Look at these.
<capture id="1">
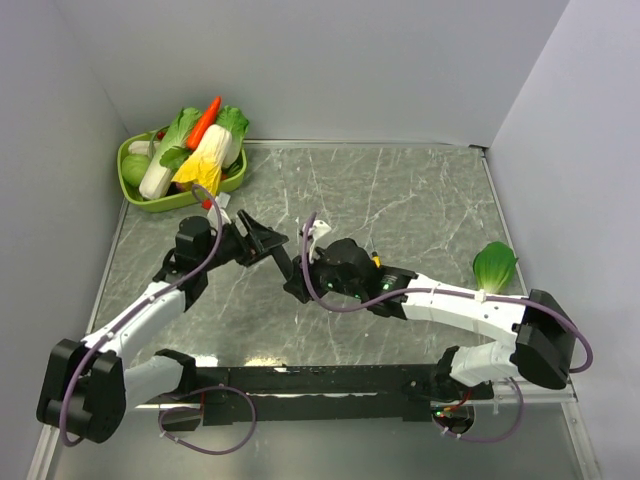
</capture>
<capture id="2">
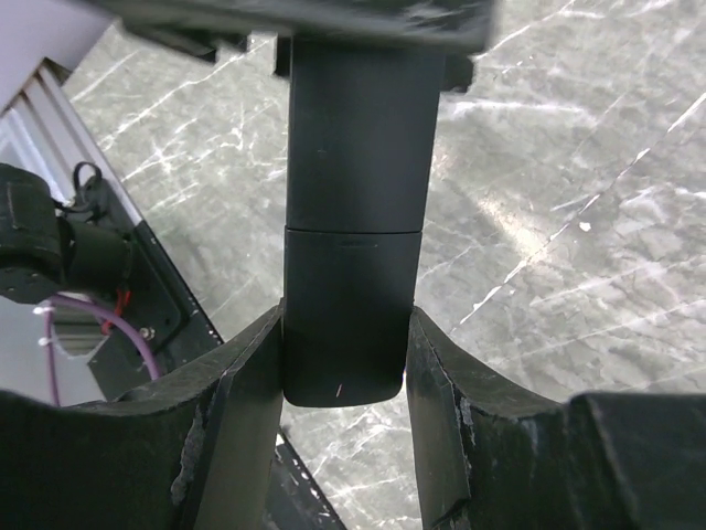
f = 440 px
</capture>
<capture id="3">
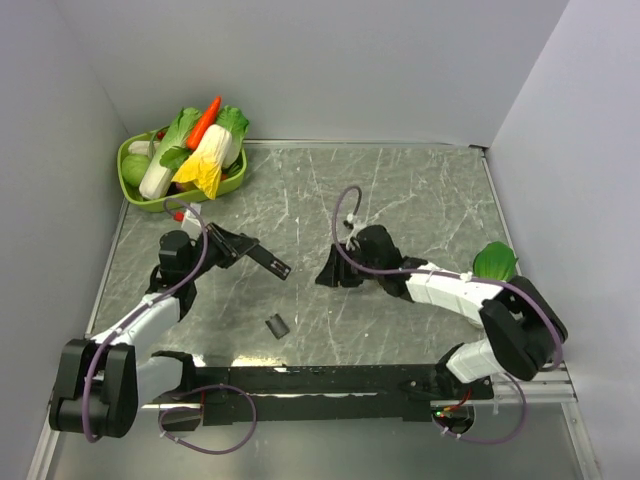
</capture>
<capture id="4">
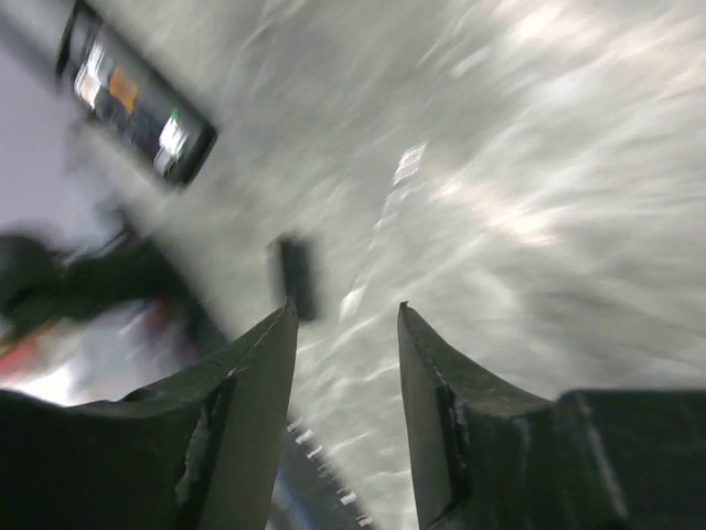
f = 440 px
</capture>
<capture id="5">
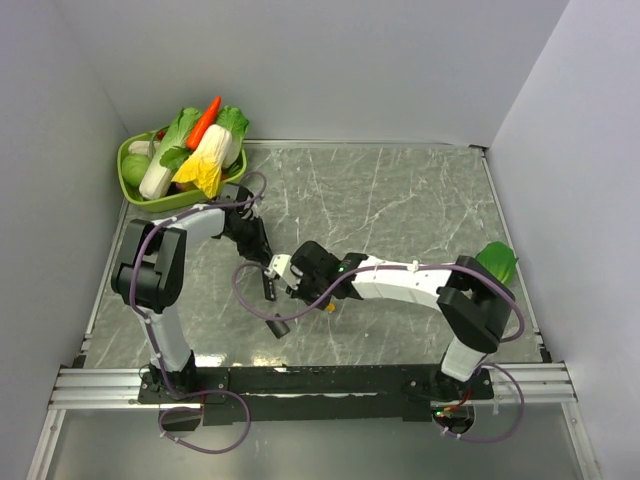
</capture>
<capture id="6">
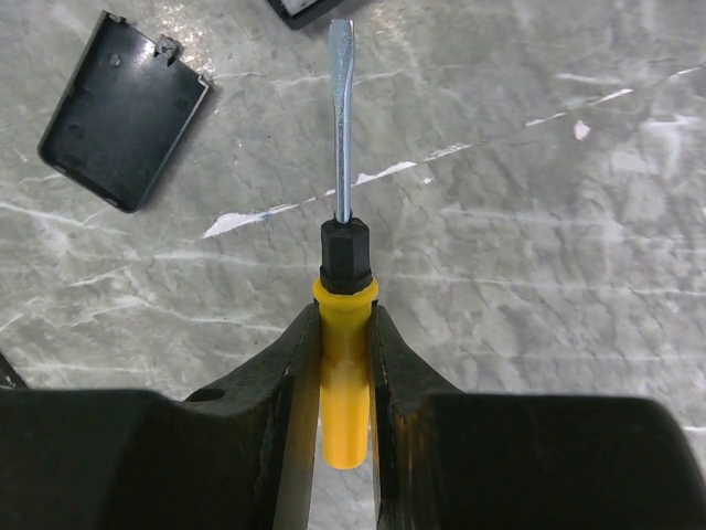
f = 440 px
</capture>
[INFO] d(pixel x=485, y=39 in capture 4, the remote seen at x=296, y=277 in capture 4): 174mm
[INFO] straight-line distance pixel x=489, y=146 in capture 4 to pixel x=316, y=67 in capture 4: 118mm
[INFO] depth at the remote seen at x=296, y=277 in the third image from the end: 283mm
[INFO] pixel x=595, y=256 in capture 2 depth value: 269mm
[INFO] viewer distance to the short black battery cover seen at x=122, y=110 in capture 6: 151mm
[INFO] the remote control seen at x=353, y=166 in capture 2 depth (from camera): 115mm
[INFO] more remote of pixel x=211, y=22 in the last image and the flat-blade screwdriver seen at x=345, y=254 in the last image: Pixel x=211, y=22 in the last image
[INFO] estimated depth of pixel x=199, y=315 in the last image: 183mm
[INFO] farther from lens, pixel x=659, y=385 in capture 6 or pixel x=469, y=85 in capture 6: Pixel x=659, y=385 in capture 6
